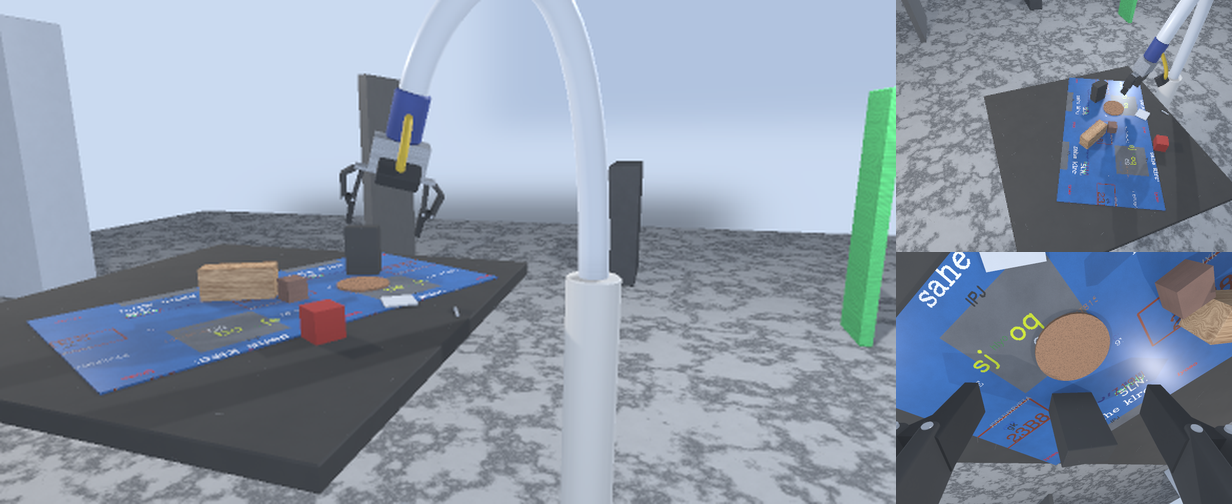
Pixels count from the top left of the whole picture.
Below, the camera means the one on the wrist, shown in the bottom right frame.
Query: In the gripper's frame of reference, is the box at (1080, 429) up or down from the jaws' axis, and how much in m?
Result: Down 0.091 m.
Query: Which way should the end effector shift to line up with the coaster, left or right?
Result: Right.
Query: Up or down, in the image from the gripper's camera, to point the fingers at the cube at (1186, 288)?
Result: Up.
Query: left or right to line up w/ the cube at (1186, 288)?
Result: Right.
